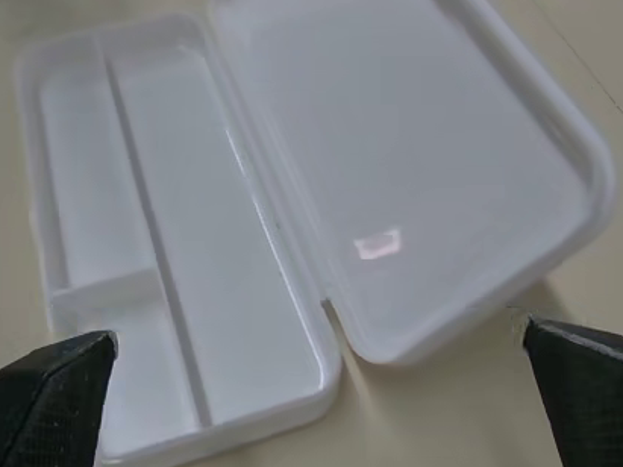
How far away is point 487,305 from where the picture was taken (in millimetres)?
169

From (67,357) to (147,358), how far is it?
125mm

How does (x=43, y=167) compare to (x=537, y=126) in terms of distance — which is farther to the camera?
(x=43, y=167)

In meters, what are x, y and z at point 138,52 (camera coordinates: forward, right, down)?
(0.285, -0.083, -0.086)

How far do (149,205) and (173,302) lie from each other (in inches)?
1.78

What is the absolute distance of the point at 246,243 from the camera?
0.755 feet

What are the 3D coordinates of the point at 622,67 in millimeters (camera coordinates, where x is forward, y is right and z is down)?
(315, 154, -82)

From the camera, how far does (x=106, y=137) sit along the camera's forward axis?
0.254 metres

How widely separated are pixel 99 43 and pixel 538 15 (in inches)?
8.97

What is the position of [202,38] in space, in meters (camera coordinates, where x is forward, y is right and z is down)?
(0.292, -0.053, -0.094)

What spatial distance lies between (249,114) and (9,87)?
0.368ft

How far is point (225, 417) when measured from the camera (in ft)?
0.624

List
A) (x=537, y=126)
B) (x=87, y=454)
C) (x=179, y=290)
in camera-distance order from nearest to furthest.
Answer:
1. (x=87, y=454)
2. (x=537, y=126)
3. (x=179, y=290)

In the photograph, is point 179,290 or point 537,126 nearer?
point 537,126

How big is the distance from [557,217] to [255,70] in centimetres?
14.7

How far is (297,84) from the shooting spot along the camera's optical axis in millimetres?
233

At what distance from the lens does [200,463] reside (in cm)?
18.4

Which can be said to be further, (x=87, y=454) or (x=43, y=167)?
(x=43, y=167)

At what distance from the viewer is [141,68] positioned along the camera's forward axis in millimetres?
278

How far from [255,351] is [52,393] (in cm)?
13.7

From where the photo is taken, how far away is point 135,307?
0.211m

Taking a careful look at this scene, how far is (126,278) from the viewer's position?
0.217 meters

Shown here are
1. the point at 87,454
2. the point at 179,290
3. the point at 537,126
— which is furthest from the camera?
the point at 179,290
